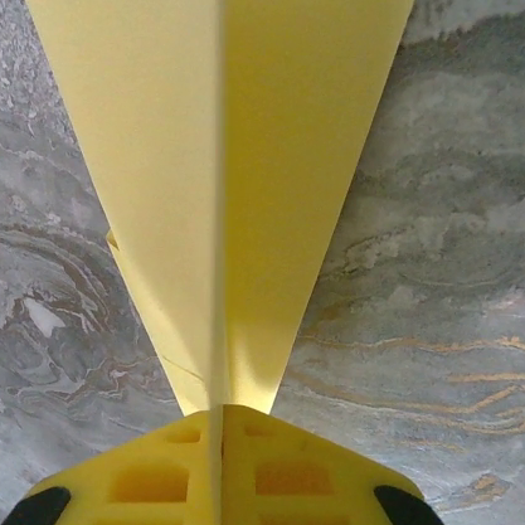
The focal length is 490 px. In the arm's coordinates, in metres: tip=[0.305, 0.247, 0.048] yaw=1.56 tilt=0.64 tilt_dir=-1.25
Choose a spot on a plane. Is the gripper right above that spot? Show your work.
Plane: pixel (234, 134)
Spot straight below the gripper: (296, 336)
Offset right in the image ≈ -0.016 m
Offset up in the image ≈ 0.047 m
Image right, in the arm's axes = (cos(yaw), sin(yaw)) = (cos(1.56), sin(1.56)) = (0.011, 1.000)
Image up, in the arm's axes = (-sin(yaw), cos(yaw)) = (-1.000, 0.011)
Move = offset right · image right + offset up · image up = -0.016 · (0.011, 1.000) + 0.047 · (-1.000, 0.011) = (-0.047, -0.015) m
New position = tip + move = (0.305, 0.247) + (-0.047, -0.015) = (0.258, 0.232) m
Distance to move = √((-0.047)² + (-0.015)²) = 0.049 m
Lined up (within 0.02 m)? 0.049 ≥ 0.02, so no
